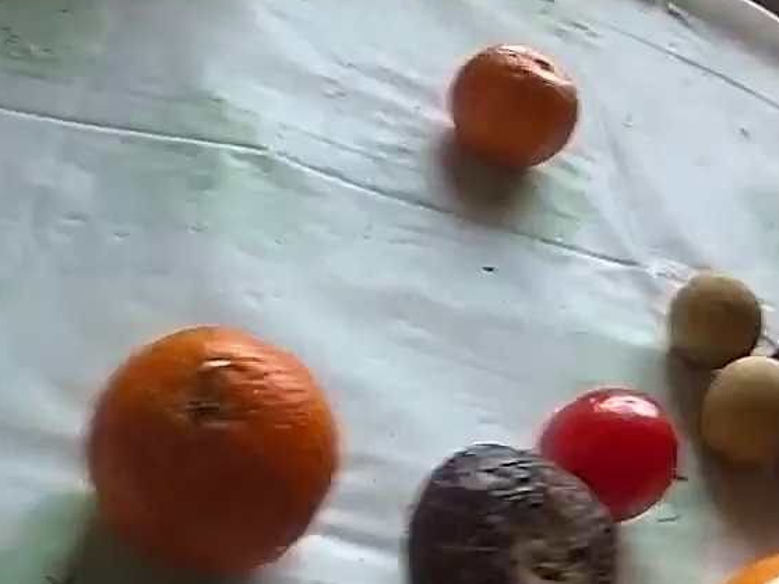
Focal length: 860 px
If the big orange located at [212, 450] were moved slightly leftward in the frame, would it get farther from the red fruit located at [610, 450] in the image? yes
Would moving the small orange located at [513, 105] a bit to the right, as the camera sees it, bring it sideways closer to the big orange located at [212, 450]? no
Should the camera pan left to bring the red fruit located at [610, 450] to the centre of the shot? no
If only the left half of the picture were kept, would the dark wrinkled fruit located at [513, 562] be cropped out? yes
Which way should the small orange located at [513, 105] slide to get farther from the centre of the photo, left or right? right
